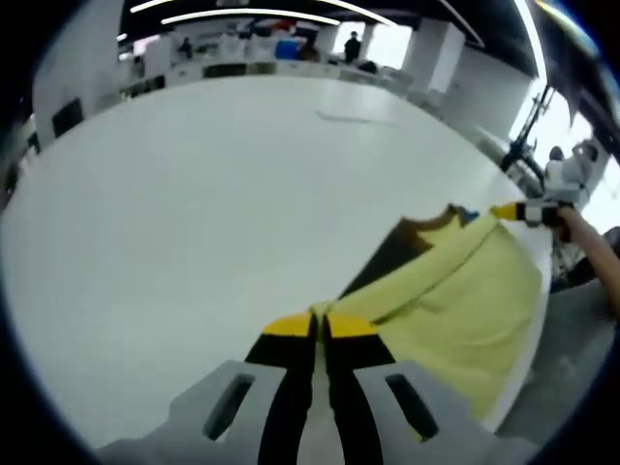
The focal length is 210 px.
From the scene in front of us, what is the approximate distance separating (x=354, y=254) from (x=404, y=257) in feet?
0.16

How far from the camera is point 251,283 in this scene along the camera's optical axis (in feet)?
0.47

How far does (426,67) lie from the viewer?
8.816 ft

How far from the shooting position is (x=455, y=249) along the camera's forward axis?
188 millimetres

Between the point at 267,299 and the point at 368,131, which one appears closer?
the point at 267,299

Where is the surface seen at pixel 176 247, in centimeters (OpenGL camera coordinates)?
(-11.9, -1.7, -14.6)

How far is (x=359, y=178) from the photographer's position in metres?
0.26

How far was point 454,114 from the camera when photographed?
3.35 meters

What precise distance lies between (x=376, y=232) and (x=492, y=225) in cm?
22.8

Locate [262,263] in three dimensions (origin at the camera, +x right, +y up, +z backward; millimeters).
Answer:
(-43, -27, -155)

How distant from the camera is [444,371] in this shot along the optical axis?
0.10 meters

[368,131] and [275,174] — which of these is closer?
[275,174]

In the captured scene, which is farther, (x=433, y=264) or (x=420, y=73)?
(x=420, y=73)

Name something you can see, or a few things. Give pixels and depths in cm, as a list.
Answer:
- white table (195,195): 18.7 cm
- yellow garment (455,300): 15.1 cm

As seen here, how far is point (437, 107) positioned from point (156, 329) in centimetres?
403.2

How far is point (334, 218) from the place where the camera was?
0.20 metres

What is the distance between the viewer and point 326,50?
1859 millimetres

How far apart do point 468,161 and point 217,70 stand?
3.10 meters
